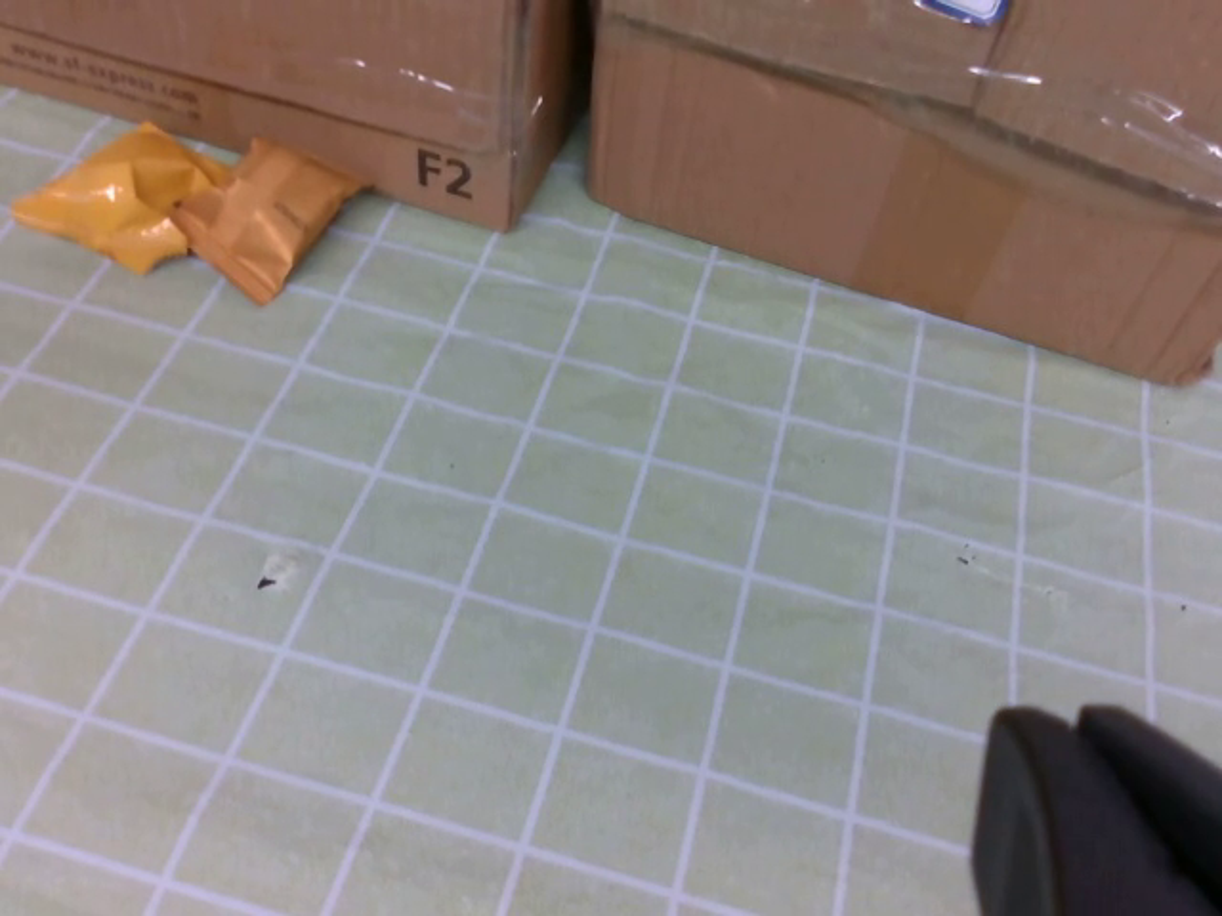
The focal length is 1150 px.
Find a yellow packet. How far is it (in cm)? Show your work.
Position in the image: (111, 205)
Edges: (90, 246), (156, 126)
Size in pixels = sqrt((156 - 90)**2 + (246 - 126)**2) = 137 px
True size ~ 6.1 cm
Depth = focal length * true size / size in pixels = 1150 * 6.1 / 137 = 51.2 cm
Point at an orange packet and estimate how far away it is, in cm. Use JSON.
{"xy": [252, 228], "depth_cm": 48.7}
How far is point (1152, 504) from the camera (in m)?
0.470
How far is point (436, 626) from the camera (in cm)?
40.2
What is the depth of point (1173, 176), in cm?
42.4
